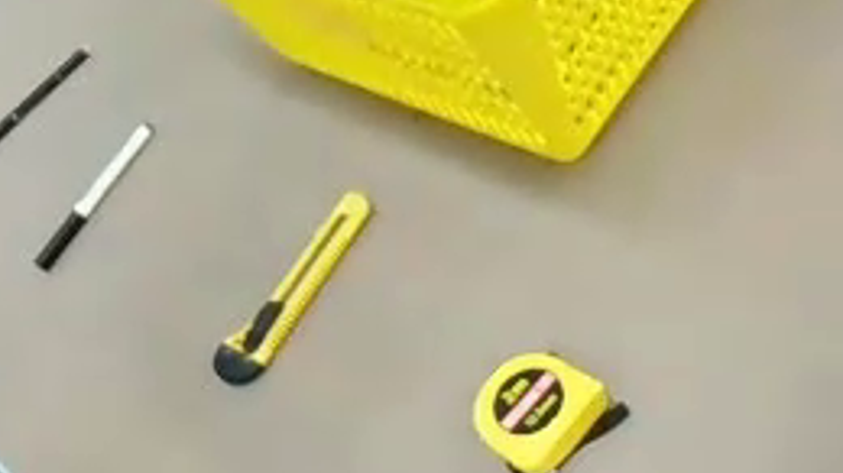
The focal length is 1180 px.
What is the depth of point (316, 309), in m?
0.723
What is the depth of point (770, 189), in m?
0.645
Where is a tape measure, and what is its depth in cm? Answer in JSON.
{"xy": [546, 409], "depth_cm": 59.9}
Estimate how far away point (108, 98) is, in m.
0.940
